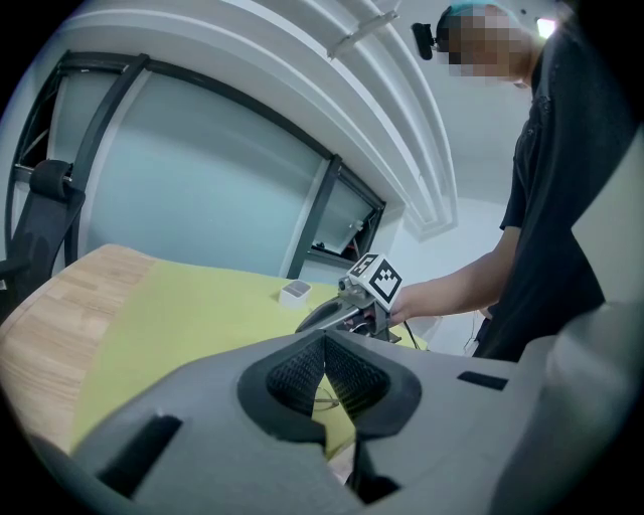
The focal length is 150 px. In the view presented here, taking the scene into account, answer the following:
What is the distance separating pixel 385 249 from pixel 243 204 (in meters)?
1.50

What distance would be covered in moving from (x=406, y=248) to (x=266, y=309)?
6.516 ft

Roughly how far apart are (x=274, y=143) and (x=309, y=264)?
1.06 metres

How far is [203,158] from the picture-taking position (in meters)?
0.70

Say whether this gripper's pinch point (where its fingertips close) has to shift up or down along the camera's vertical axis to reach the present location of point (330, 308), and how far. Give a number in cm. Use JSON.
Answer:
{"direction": "down", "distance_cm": 4.4}

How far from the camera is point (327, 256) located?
141.8 centimetres

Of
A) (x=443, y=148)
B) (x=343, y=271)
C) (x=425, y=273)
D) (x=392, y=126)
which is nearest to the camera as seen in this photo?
(x=443, y=148)

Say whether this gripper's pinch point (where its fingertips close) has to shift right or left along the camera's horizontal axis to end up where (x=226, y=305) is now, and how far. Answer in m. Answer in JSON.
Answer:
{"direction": "left", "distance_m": 0.316}

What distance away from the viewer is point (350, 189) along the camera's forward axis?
1549 mm

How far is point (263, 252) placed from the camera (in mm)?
1154

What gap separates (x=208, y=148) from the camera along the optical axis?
699mm

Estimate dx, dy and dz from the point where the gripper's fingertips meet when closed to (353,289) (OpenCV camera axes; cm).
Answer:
(4.4, 0.3, 13.8)

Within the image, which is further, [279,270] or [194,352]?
[279,270]

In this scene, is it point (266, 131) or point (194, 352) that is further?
point (266, 131)

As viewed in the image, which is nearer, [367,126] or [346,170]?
[367,126]

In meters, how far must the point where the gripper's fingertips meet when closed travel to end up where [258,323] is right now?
0.40

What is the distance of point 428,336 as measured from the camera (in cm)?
165.6

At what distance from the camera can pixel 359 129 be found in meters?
0.94

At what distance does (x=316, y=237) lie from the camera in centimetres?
162.3

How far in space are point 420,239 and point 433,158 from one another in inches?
54.20

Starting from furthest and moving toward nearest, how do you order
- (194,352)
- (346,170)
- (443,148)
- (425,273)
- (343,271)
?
(425,273)
(343,271)
(346,170)
(443,148)
(194,352)

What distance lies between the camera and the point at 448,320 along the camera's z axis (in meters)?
1.62

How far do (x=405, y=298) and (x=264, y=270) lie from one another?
1145mm

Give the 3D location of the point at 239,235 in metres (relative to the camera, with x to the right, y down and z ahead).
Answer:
(-0.592, -0.142, 1.009)

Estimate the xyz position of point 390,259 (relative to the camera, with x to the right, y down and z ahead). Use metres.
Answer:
(0.813, 0.041, 1.712)

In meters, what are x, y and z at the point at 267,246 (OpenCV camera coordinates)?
(-0.438, -0.069, 1.161)

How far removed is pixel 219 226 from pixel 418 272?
2579 millimetres
